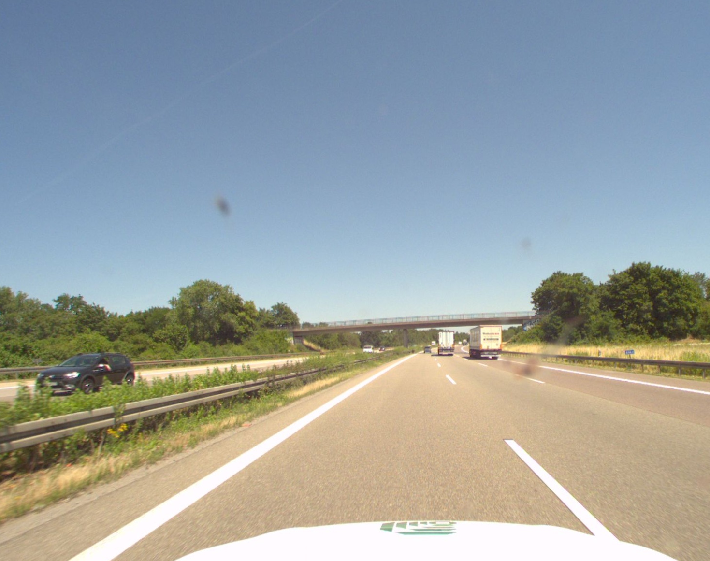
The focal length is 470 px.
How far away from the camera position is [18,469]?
645 cm

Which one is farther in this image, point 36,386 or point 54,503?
point 36,386

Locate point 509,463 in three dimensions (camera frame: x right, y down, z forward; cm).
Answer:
(199, 230, 559)

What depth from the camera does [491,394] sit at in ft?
46.0

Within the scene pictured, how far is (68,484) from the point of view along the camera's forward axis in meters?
5.51

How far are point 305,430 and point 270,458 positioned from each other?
211 centimetres

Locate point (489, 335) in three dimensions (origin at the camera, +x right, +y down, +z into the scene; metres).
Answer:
(15.66, 6.10, 52.15)

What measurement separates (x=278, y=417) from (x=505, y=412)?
16.7 feet

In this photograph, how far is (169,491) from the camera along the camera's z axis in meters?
5.04

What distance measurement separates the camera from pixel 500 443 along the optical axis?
6.69 meters

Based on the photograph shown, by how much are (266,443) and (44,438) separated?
2.84 metres

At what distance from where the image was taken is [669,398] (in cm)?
1175

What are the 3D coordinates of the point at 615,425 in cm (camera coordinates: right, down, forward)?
(489, 264, 798)

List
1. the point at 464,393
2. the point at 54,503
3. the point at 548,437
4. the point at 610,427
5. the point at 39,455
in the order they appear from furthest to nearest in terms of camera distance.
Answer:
the point at 464,393, the point at 610,427, the point at 548,437, the point at 39,455, the point at 54,503

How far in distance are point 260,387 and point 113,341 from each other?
110 ft

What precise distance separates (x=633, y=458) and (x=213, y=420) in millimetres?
8101

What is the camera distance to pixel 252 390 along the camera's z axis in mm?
13822

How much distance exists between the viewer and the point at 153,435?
26.6 ft

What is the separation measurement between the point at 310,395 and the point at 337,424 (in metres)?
6.72

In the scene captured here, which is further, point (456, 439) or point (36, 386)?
point (456, 439)

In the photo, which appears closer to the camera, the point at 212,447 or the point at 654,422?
the point at 212,447

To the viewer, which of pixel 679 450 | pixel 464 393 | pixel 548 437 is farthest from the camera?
pixel 464 393

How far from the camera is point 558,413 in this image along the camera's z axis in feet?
31.7
